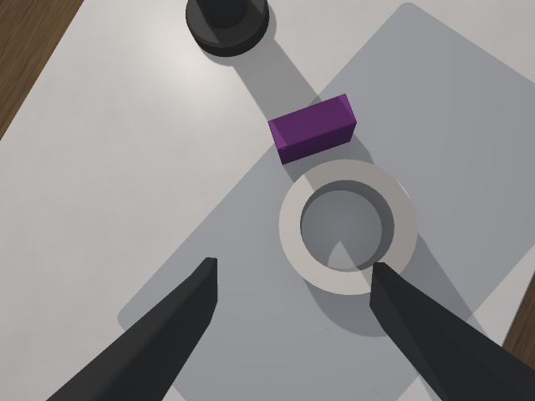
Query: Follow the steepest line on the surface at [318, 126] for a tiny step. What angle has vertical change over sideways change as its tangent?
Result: around 0 deg
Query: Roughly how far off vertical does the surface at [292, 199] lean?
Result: around 90 deg
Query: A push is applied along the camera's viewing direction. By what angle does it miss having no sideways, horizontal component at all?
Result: around 12 deg
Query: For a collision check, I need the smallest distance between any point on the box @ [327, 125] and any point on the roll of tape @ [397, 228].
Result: around 2.3cm
